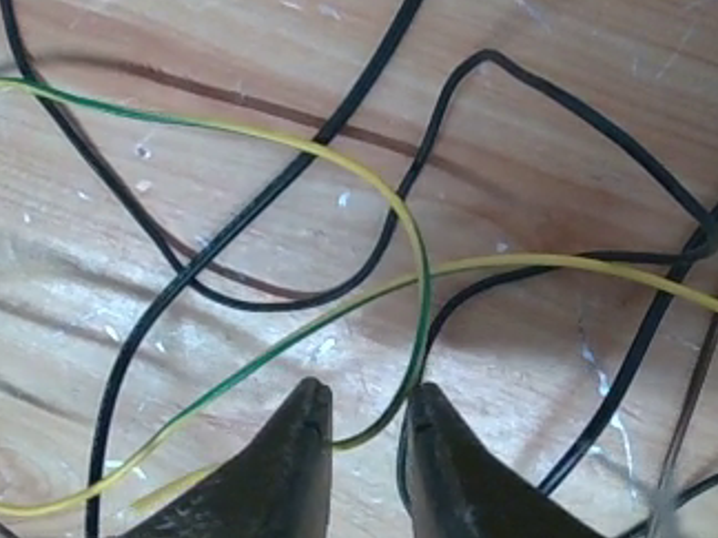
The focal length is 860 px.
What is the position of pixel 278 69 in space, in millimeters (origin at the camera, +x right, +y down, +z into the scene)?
(-14, -35, 152)

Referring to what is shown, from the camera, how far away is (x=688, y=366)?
15.2 cm

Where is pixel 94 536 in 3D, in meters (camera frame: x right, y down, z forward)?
(-0.062, 0.063, 0.200)

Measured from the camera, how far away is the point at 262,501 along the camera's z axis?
9.2 centimetres

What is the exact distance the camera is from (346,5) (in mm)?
145

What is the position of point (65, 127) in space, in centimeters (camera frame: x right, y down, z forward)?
(-5.5, -2.7, 16.4)

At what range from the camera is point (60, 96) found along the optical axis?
0.16 meters

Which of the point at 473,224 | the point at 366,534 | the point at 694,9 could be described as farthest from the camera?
the point at 366,534

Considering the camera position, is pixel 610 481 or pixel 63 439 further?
pixel 63 439

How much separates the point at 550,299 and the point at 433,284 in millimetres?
21

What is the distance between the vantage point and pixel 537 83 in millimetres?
142

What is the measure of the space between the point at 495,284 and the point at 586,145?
1.16 inches

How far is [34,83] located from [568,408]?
0.12 metres

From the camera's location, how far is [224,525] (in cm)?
8.5

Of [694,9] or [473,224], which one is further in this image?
[473,224]

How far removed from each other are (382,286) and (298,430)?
4.9cm

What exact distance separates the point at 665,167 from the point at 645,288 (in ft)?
0.07

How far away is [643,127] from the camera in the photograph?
0.460 feet

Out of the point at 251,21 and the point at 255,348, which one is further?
the point at 255,348

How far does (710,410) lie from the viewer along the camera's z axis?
0.15m

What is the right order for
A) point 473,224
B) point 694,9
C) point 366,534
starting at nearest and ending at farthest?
1. point 694,9
2. point 473,224
3. point 366,534

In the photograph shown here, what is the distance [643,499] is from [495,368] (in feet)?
0.13

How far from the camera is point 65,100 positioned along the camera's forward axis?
0.16 meters
